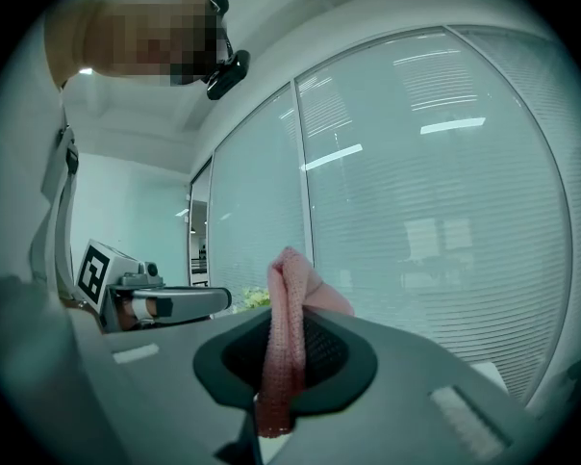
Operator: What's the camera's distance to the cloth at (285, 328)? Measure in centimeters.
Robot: That's 9.2 cm.
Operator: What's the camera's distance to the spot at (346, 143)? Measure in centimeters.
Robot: That's 52.8 cm.
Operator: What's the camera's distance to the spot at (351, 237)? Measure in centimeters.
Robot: That's 50.1 cm.
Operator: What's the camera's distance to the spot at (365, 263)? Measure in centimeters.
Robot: That's 46.4 cm.
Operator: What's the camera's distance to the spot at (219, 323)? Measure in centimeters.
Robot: That's 6.9 cm.
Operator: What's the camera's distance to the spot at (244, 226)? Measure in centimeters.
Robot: That's 90.5 cm.
